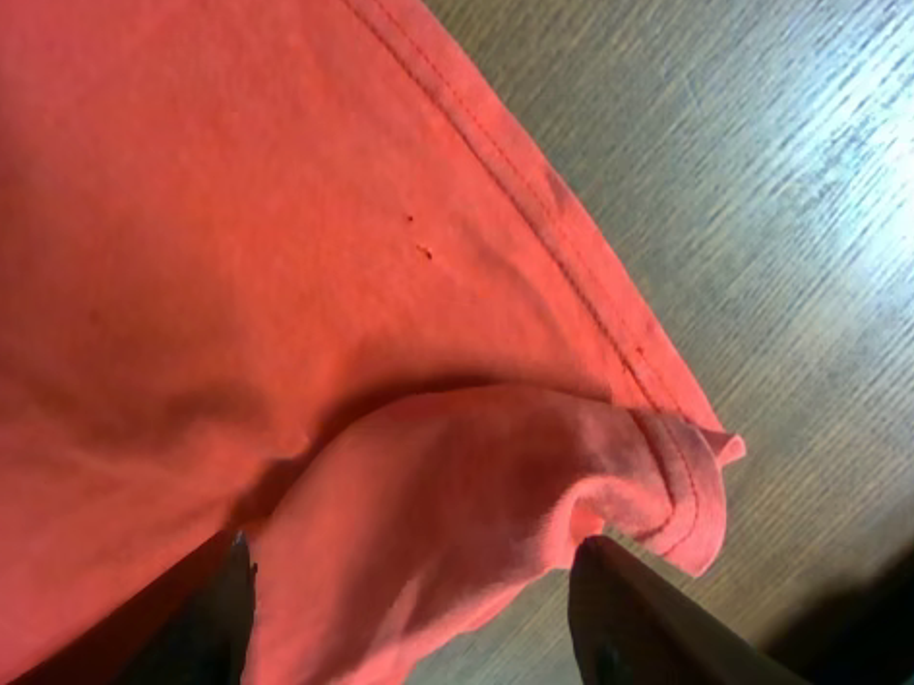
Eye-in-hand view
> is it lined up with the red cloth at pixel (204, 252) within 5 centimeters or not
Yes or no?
no
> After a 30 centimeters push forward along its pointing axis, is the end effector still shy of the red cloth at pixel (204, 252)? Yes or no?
no
